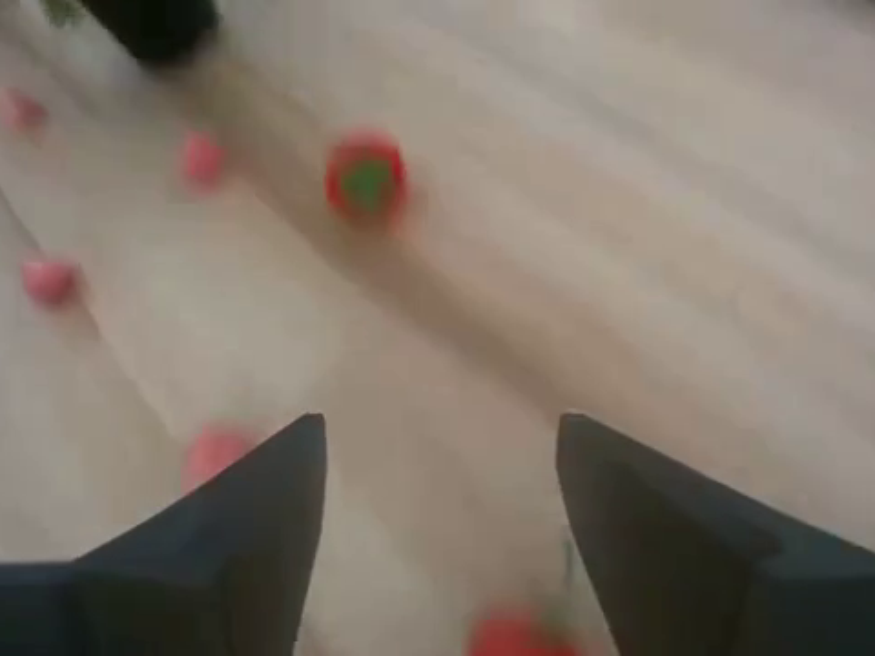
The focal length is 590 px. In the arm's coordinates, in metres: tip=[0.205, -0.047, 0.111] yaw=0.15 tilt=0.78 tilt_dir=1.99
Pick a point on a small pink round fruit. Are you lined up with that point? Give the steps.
Small pink round fruit: pixel (48, 274)
Spot straight below the gripper: (510, 504)
Offset right in the image ≈ -0.237 m
Offset up in the image ≈ 0.125 m
Image right, in the arm's axes = (cos(yaw), sin(yaw)) = (cos(0.15), sin(0.15)) = (0.989, 0.149)
Image up, in the arm's axes = (-sin(yaw), cos(yaw)) = (-0.149, 0.989)
Move = offset right · image right + offset up · image up = -0.237 · (0.989, 0.149) + 0.125 · (-0.149, 0.989) = (-0.253, 0.088) m
Goal = tip + move = (0.205, -0.047) + (-0.253, 0.088) = (-0.048, 0.041) m
Length of the move = √((-0.253)² + 0.088²) = 0.268 m
Lined up (within 0.02 m)? 0.268 ≥ 0.02, so no
